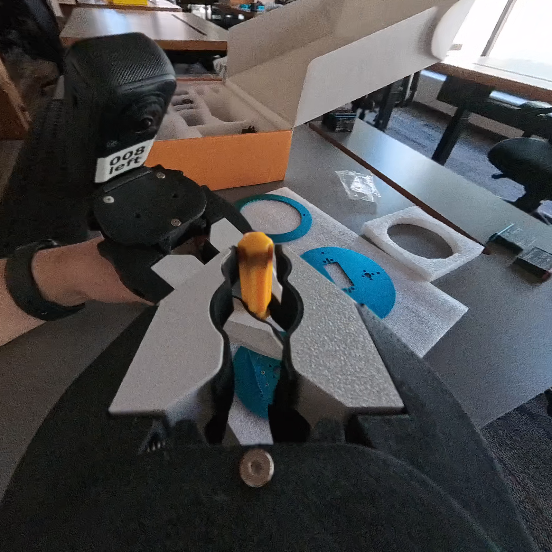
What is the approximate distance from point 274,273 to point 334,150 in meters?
0.52

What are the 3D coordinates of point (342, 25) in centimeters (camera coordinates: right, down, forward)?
(14.8, -57.2, 63.9)

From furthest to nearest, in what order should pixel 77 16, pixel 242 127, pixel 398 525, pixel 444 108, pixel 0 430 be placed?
1. pixel 444 108
2. pixel 77 16
3. pixel 242 127
4. pixel 0 430
5. pixel 398 525

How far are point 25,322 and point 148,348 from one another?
243mm

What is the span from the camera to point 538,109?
108.3 centimetres

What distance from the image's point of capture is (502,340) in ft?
0.99

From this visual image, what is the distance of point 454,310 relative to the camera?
317mm

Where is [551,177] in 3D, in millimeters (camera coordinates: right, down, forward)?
(1168, -421, 1251)

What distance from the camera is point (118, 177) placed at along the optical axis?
176 millimetres

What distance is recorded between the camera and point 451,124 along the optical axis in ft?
5.05

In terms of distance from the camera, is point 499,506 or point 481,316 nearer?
point 499,506

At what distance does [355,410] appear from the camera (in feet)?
0.21

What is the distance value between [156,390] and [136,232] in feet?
0.40

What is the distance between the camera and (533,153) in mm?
1367

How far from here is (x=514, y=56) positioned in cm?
281.1

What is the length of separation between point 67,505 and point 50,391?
0.23 meters

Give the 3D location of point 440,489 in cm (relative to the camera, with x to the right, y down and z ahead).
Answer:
(2.9, 3.8, 5.2)

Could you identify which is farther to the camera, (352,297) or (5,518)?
(352,297)

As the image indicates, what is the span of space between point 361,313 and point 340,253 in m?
0.28

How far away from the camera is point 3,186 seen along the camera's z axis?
62.23 inches

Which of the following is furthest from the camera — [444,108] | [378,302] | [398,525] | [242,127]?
[444,108]

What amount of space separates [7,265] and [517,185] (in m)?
2.93
